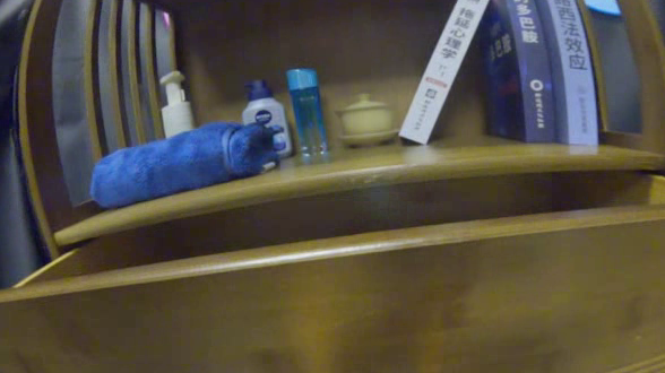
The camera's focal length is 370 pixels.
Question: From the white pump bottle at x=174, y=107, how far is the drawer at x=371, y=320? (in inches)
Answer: About 18.9 in.

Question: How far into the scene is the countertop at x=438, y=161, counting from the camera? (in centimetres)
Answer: About 25.4 cm.

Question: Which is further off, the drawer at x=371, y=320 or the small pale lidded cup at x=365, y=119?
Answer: The small pale lidded cup.

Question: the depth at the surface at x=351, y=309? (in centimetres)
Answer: About 12.3 cm.

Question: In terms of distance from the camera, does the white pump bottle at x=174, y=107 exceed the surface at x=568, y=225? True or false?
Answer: True.

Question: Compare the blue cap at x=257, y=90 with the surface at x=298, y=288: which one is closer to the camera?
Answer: The surface at x=298, y=288.

